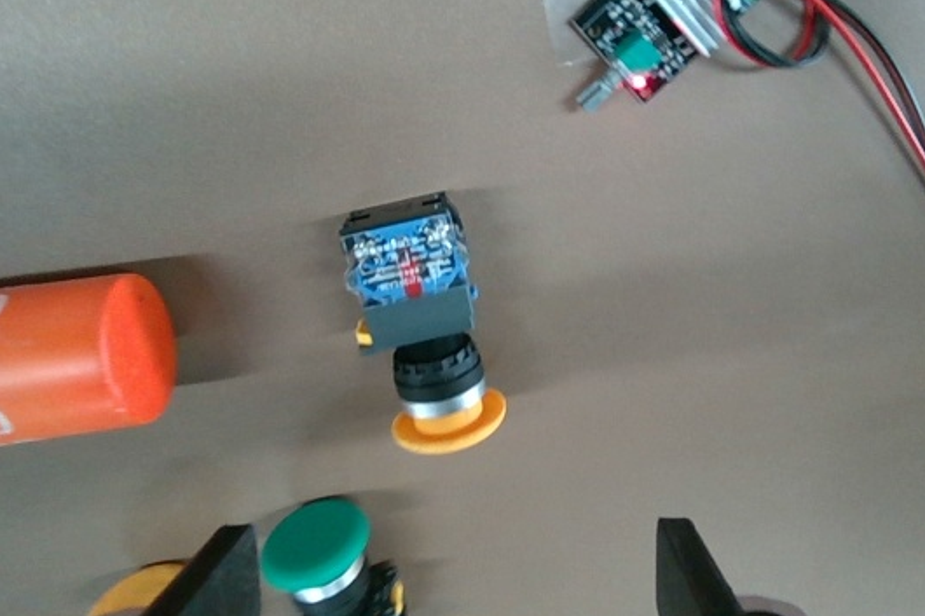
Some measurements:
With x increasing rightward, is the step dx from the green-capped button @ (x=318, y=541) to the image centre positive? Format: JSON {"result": "yes"}
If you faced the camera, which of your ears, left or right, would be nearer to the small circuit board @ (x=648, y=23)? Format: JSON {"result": "left"}
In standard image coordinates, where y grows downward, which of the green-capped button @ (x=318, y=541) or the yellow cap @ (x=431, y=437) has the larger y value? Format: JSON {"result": "the green-capped button"}
